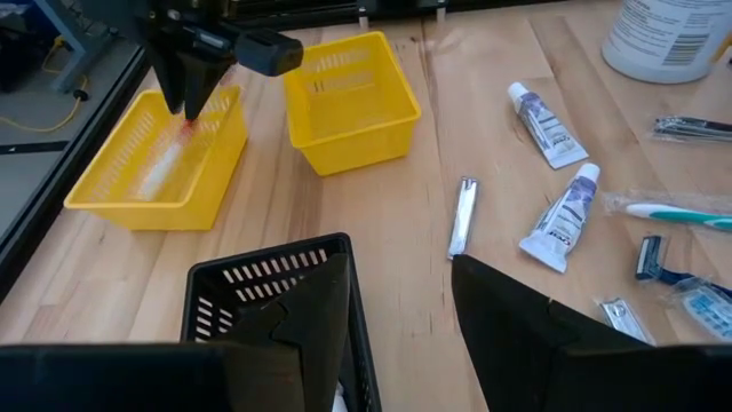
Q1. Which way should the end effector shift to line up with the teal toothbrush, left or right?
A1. Right

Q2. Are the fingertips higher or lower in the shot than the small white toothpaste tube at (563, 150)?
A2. Lower

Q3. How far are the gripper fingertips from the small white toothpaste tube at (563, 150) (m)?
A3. About 0.292 meters

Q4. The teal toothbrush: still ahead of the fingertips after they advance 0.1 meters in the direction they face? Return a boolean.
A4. True

